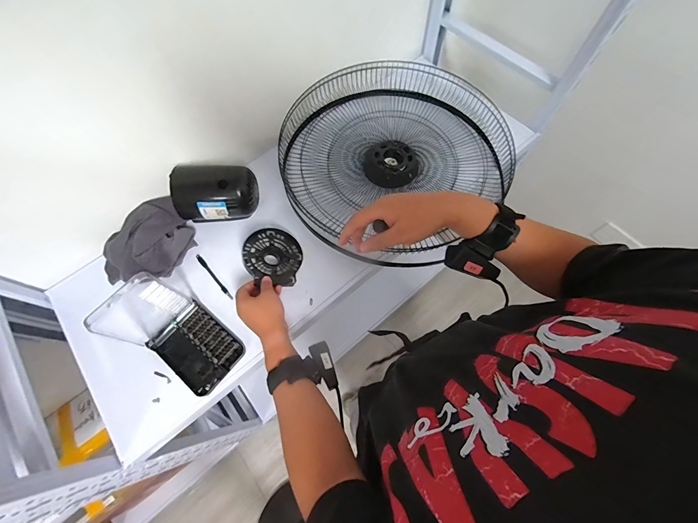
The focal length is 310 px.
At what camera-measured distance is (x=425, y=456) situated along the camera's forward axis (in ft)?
0.831

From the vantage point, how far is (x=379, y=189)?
694mm

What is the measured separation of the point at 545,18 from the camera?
35.41 inches

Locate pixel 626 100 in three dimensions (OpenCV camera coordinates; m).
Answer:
(0.583, -0.339, 0.649)

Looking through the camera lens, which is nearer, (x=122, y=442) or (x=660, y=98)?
(x=122, y=442)

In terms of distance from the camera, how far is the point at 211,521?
125.3 cm

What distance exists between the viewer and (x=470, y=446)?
0.782 ft

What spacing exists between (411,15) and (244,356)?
95.2cm

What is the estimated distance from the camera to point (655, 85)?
597 millimetres

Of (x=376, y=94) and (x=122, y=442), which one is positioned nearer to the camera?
(x=122, y=442)

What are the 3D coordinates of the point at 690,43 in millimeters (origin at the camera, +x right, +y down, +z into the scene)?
(545, -348, 492)

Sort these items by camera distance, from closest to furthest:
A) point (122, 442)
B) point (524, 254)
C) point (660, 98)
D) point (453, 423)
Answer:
point (453, 423), point (524, 254), point (122, 442), point (660, 98)

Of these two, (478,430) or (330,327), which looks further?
(330,327)

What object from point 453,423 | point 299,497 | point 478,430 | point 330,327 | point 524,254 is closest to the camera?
point 478,430

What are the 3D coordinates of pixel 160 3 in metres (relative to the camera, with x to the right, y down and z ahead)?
(-0.398, -0.544, 0.651)

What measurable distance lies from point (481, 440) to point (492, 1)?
1.212 m

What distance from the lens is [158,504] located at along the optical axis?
1163 millimetres

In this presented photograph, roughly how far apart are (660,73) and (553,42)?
0.495 metres

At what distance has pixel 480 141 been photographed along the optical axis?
0.707m

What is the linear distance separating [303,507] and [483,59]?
46.27 inches

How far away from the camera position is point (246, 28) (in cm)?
69.7

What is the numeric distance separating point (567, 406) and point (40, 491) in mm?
612

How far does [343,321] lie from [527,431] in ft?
3.541
